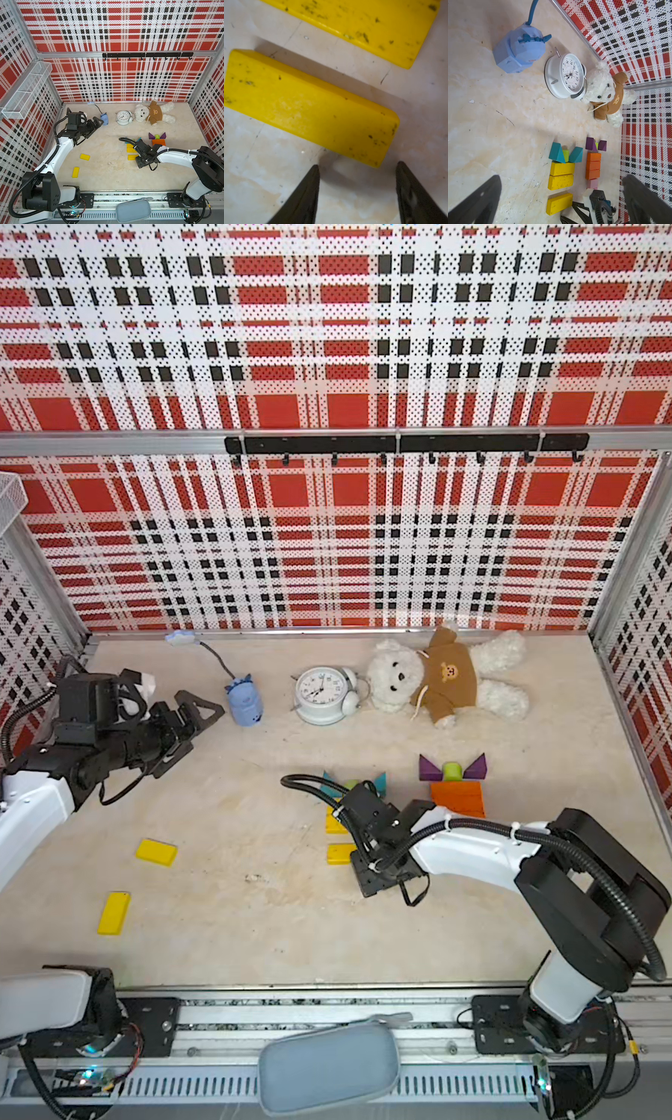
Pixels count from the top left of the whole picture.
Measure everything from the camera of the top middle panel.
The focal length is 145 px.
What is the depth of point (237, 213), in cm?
11.2
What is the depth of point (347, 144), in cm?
8.2
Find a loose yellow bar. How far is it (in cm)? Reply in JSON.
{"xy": [309, 109], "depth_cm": 7.8}
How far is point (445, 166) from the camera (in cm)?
9.7
